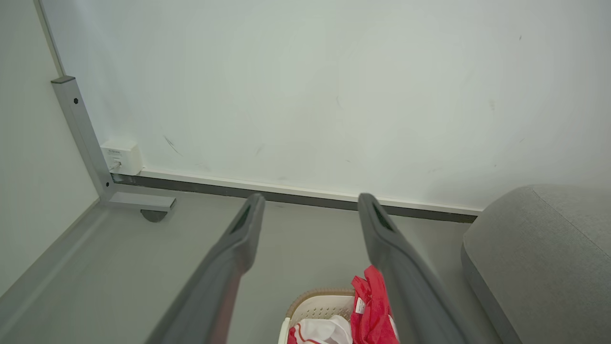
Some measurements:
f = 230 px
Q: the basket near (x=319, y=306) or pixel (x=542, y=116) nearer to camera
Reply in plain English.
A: I'd say the basket near (x=319, y=306).
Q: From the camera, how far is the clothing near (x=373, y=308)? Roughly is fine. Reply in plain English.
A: About 16 inches from the camera.
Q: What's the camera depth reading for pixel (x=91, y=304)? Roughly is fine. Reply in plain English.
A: 19 inches.
